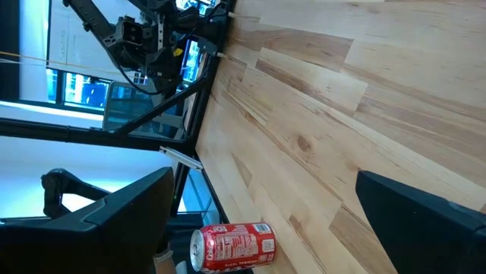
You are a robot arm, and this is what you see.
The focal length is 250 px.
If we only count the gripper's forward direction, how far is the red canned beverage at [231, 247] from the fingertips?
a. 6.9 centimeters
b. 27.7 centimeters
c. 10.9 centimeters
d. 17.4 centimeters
d. 17.4 centimeters
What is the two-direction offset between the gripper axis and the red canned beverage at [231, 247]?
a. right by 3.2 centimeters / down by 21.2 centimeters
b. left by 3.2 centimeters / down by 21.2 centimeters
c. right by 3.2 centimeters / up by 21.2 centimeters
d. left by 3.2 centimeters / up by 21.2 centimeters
b. left by 3.2 centimeters / down by 21.2 centimeters
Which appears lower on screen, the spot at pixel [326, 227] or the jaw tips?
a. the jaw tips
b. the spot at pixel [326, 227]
b. the spot at pixel [326, 227]
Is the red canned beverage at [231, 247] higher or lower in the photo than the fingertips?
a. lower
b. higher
a. lower
